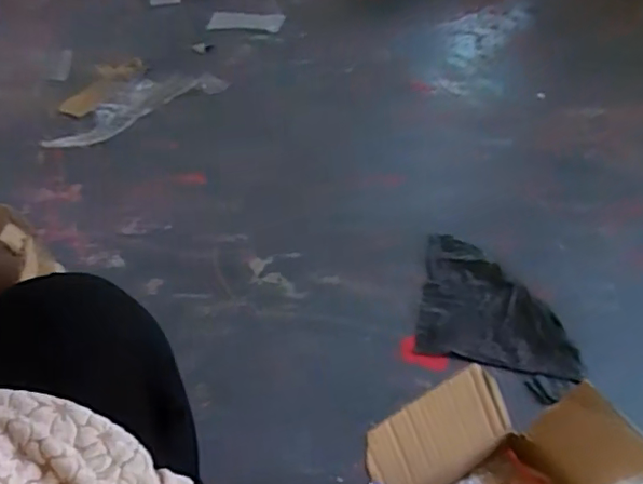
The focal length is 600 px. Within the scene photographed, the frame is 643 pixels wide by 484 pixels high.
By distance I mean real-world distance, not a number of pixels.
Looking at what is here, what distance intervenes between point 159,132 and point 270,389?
63.7 centimetres

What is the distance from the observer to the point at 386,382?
803 millimetres

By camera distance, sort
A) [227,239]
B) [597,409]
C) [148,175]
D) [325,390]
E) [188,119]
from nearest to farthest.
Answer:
[597,409], [325,390], [227,239], [148,175], [188,119]

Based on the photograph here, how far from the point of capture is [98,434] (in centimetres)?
30.8

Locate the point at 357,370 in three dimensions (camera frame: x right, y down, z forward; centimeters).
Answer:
(4.9, 17.5, 81.9)

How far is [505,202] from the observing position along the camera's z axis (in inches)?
43.44

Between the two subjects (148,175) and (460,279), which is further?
(148,175)

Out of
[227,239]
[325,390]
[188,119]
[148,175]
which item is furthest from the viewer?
[188,119]

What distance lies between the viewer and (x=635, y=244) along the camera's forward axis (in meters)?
1.007

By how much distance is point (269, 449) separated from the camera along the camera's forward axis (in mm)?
744

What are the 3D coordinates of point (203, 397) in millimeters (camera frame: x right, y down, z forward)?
(-155, 203, 786)

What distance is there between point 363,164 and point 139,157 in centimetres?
43.3

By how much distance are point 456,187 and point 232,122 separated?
47.2 centimetres

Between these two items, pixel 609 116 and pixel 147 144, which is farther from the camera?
pixel 609 116

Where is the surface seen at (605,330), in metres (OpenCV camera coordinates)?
(0.421, 0.130, 0.888)

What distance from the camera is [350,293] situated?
2.983 feet

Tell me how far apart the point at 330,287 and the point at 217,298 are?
0.172 metres

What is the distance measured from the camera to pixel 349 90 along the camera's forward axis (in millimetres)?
1494

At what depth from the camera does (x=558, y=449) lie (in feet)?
1.788

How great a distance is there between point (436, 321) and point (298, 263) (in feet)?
0.762

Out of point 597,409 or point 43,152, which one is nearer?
point 597,409

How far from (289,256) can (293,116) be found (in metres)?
0.419

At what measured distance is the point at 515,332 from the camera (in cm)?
85.1
